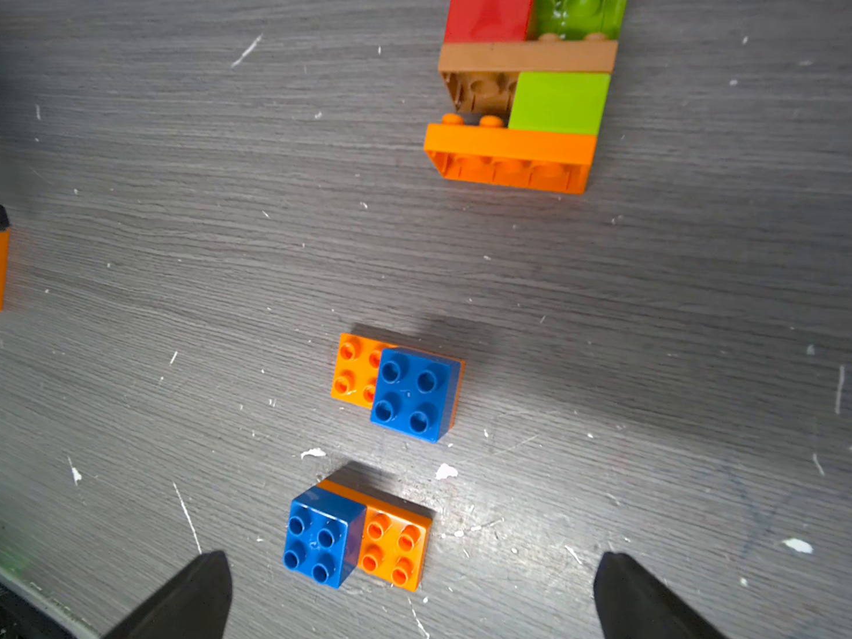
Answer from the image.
Question for the scene: gripper goes 4.6 centimeters ahead in its facing direction — is the blue brick located at [327, 519] still beyond it? (Y/N) Y
in gripper frame, up/down to the orange oblong brick located at [484, 152], in cm? 8.4 centimeters up
For alignment with the orange oblong brick located at [484, 152], what lateral step should the arm take, in cm? 2.2 centimeters to the right
Relative to the gripper, is the blue brick located at [327, 519] on the left? (Y/N) Y
How much more forward travel do the fingers need to be level with the orange oblong brick located at [484, 152], in cm? around 10.0 centimeters
